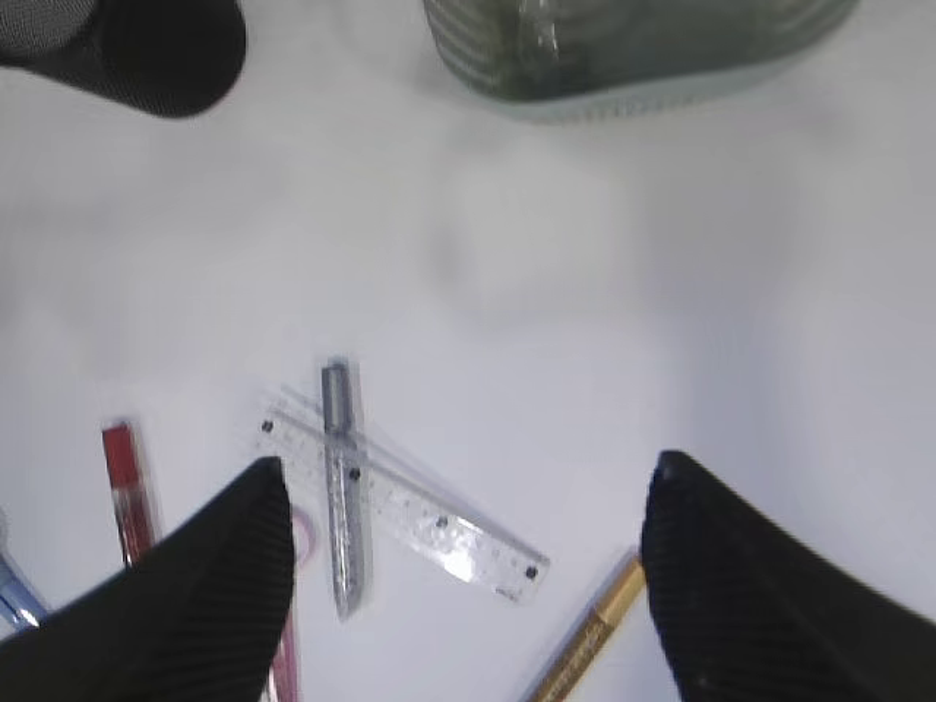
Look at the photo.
the gold pen left/right of gripper: right
distance, fingertips to the ruler located at (478,552): 25.3 cm
TCP approach distance the gold pen: 15.1 cm
EE vertical move in image to aim at the gold pen: down
